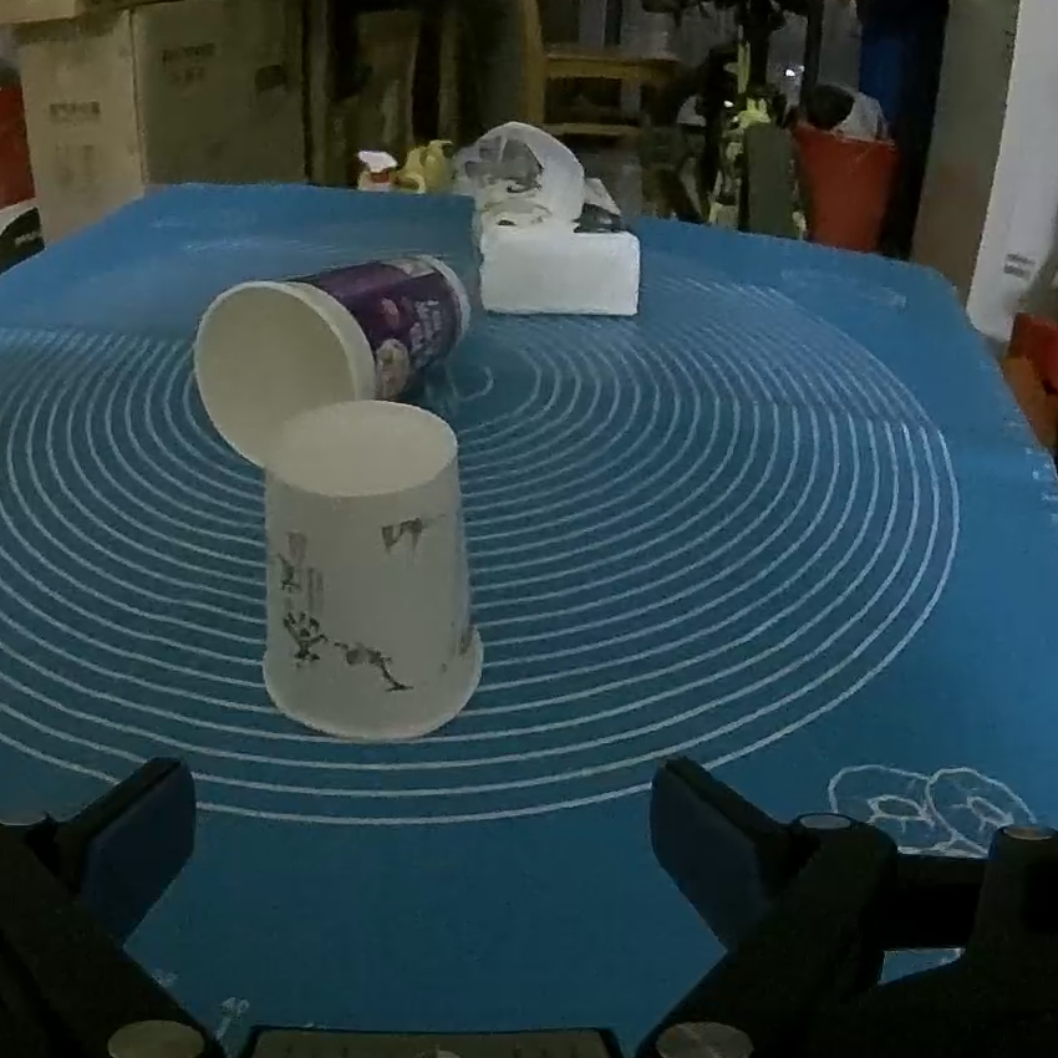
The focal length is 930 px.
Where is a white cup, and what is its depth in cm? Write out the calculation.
Position in the image: (374, 644)
Edges: (372, 401), (372, 738)
Size in the image = 738 - 401 = 337 px
Real size ≈ 9.4 cm
Distance from the camera = focal length · real size / size in the image = 930 · 9.4 / 337 = 25.9 cm
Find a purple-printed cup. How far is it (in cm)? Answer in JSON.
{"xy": [366, 329], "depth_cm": 35.3}
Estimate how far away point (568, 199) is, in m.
0.491
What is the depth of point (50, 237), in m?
1.250
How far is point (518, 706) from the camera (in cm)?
27.3
